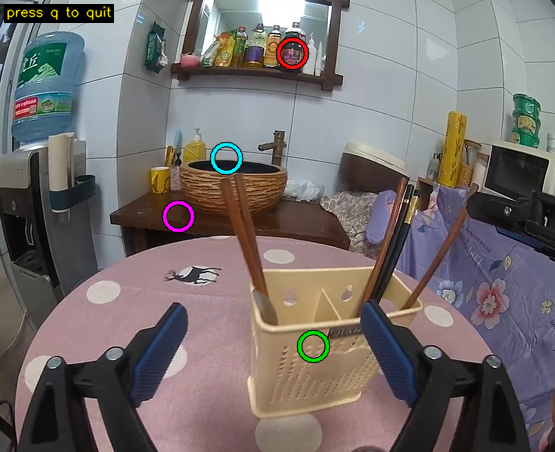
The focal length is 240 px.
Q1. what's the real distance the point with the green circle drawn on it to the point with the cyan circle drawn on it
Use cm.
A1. 102.4

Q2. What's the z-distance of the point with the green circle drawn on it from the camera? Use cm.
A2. 15.5

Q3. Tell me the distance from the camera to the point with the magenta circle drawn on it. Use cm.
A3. 70.1

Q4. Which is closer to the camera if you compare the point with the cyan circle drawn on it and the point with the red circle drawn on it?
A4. point with the red circle drawn on it

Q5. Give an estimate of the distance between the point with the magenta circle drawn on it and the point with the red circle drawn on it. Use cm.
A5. 75.6

